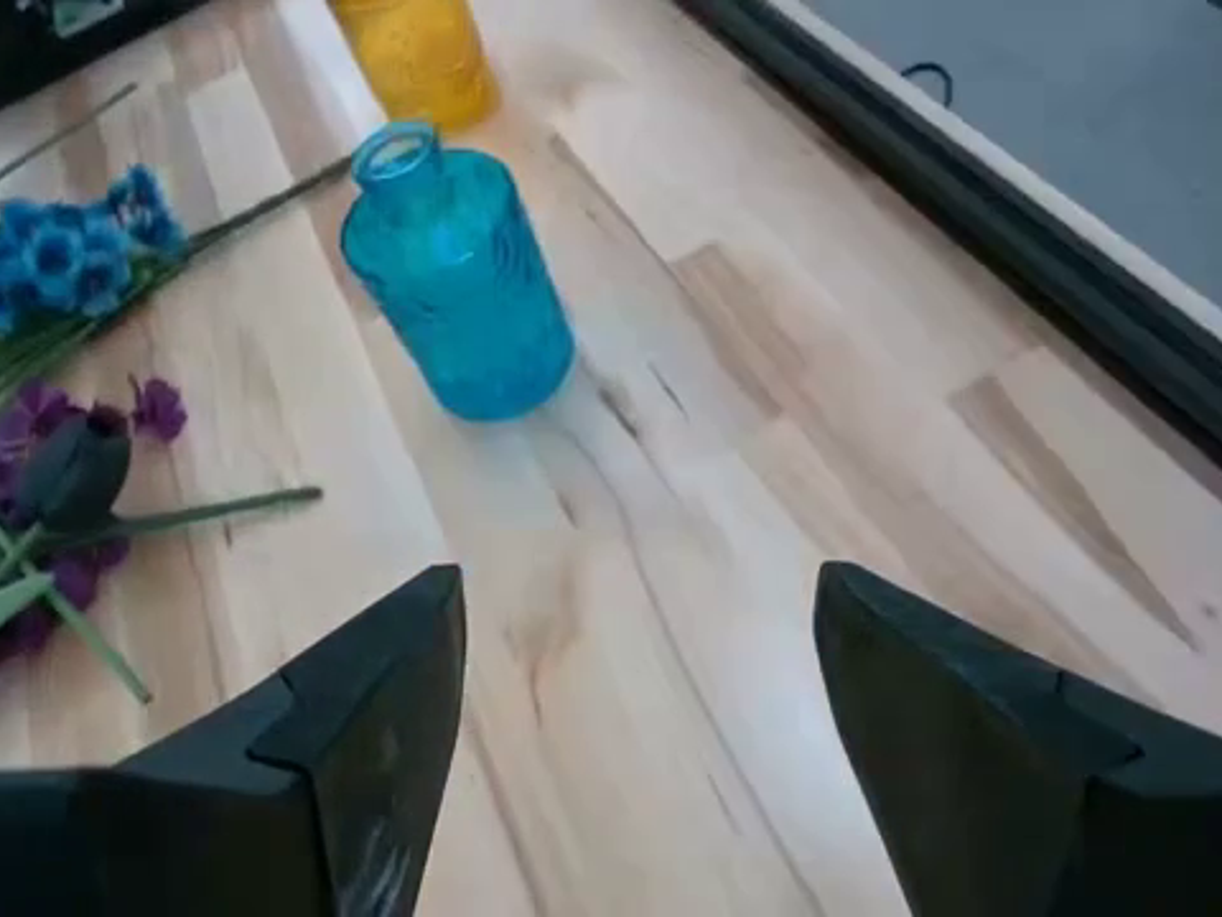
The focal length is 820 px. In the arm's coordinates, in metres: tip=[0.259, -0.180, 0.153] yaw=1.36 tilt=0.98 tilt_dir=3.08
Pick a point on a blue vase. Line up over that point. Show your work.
Blue vase: at (439, 245)
Going straight down, the gripper lands at: (722, 835)
Error right in the image ≈ -0.069 m
Error up in the image ≈ 0.165 m
Image right, in the arm's axes = (cos(yaw), sin(yaw)) = (cos(1.36), sin(1.36)) = (0.209, 0.978)
Image up, in the arm's axes = (-sin(yaw), cos(yaw)) = (-0.978, 0.209)
Move = error right · image right + error up · image up = -0.069 · (0.209, 0.978) + 0.165 · (-0.978, 0.209) = (-0.176, -0.033) m
Target = tip + move = (0.259, -0.180) + (-0.176, -0.033) = (0.083, -0.213) m
Length of the move = √((-0.176)² + (-0.033)²) = 0.179 m
Lined up already (within 0.02 m)? 0.179 ≥ 0.02, so no
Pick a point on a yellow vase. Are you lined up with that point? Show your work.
Yellow vase: at (416, 42)
Going straight down, the gripper lands at: (722, 835)
Error right in the image ≈ -0.109 m
Error up in the image ≈ 0.351 m
Image right, in the arm's axes = (cos(yaw), sin(yaw)) = (cos(1.36), sin(1.36)) = (0.209, 0.978)
Image up, in the arm's axes = (-sin(yaw), cos(yaw)) = (-0.978, 0.209)
Move = error right · image right + error up · image up = -0.109 · (0.209, 0.978) + 0.351 · (-0.978, 0.209) = (-0.366, -0.033) m
Target = tip + move = (0.259, -0.180) + (-0.366, -0.033) = (-0.107, -0.213) m
Length of the move = √((-0.366)² + (-0.033)²) = 0.367 m
Lined up (within 0.02 m)? 0.367 ≥ 0.02, so no
